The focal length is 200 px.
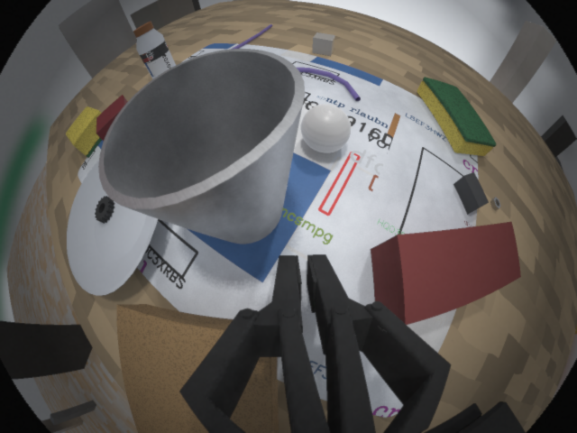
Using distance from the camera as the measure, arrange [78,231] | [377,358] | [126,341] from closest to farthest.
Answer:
[377,358] < [126,341] < [78,231]

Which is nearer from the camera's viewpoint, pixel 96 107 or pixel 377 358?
pixel 377 358

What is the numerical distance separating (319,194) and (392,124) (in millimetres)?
118

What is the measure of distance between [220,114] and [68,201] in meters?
0.292

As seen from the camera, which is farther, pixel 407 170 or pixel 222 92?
pixel 407 170

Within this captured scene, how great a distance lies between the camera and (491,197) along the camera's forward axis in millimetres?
145

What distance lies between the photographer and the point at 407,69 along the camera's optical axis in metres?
0.223

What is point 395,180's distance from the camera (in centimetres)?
15.1

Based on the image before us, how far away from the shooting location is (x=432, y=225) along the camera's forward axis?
13.7 centimetres

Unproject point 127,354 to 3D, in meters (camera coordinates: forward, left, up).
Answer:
(0.078, 0.105, -0.090)

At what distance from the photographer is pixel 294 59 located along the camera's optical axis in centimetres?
22.0

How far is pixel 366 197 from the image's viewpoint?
0.481 ft

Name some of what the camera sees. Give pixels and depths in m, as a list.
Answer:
- block [443,269]: 0.086 m
- nut [495,204]: 0.135 m
- cup [206,139]: 0.110 m
- plate [105,242]: 0.136 m
- gear [107,210]: 0.138 m
- ball [325,128]: 0.128 m

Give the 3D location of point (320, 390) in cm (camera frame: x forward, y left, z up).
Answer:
(10.0, -2.2, -12.0)

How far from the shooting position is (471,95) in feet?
0.707

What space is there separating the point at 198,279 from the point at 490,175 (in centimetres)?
33.4

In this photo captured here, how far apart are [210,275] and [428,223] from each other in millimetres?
176

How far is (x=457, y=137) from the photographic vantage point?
0.493 feet
